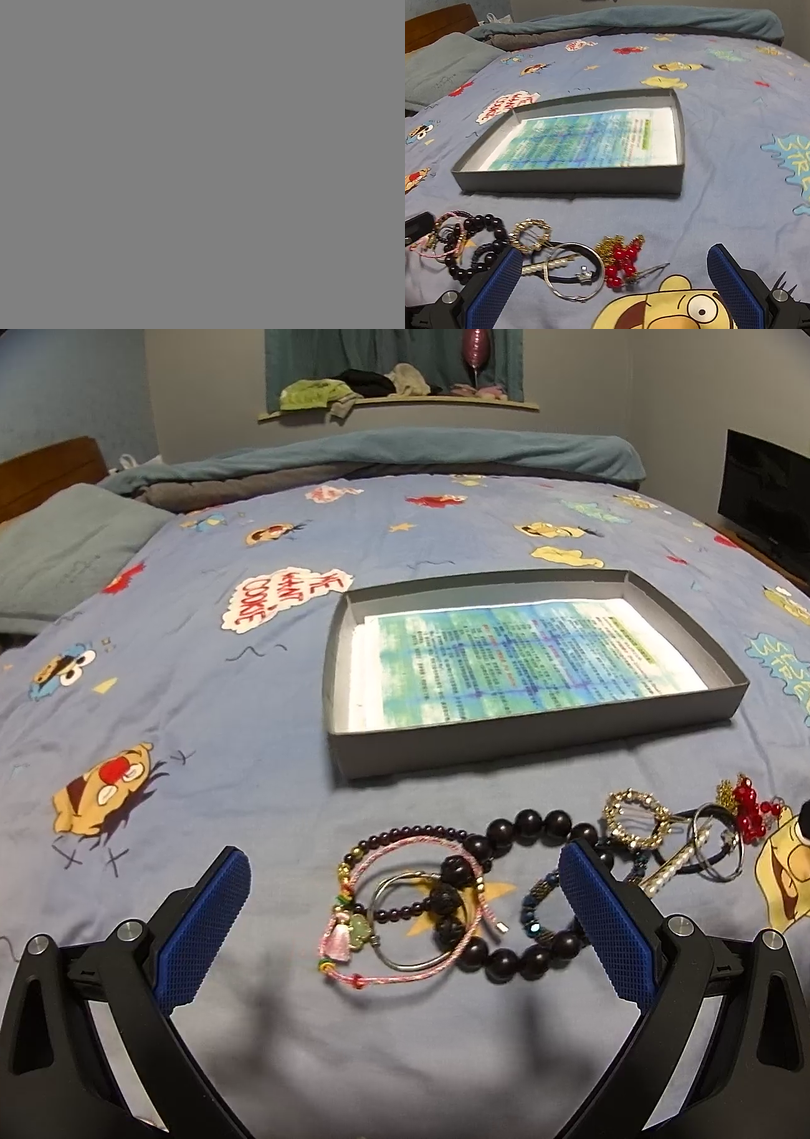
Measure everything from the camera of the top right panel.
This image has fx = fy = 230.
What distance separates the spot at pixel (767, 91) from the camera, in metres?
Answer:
Approx. 0.381 metres
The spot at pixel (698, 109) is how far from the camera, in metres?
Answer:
Approx. 0.340 metres
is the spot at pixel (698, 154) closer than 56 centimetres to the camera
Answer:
Yes
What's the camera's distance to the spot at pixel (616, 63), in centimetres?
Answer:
Approx. 61.9 centimetres
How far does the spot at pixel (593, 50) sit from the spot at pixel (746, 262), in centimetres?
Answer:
Approx. 86.6 centimetres
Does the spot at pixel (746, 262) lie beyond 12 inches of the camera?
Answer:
No
